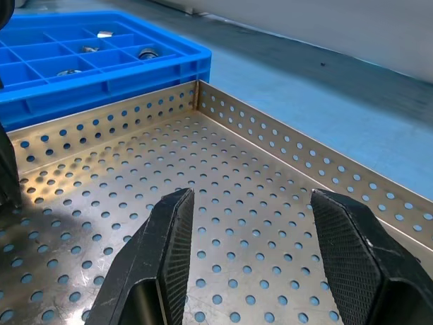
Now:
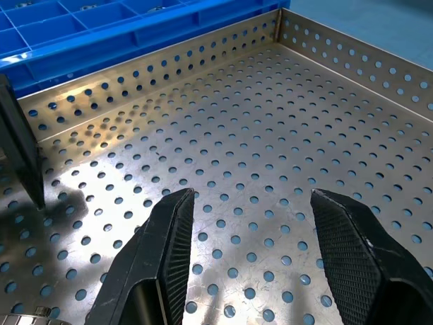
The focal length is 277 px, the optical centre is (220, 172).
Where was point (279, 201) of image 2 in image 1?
hidden
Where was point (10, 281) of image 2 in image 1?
out of view
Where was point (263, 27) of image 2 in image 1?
[180, 96]
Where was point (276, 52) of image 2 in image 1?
[195, 120]
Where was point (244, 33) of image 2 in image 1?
[160, 101]
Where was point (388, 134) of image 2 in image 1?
[297, 209]
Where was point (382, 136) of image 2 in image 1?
[291, 211]
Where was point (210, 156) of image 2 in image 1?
[102, 240]
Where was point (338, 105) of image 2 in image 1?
[250, 177]
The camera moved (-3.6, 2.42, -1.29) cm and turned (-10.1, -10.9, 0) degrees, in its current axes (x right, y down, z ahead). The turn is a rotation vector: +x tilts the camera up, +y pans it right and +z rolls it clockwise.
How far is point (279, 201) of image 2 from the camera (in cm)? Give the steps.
In image 1: hidden, so can't triangulate
Estimated depth: about 19.8 cm
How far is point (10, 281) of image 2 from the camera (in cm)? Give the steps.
In image 1: out of view, so can't triangulate
Estimated depth: about 16.4 cm
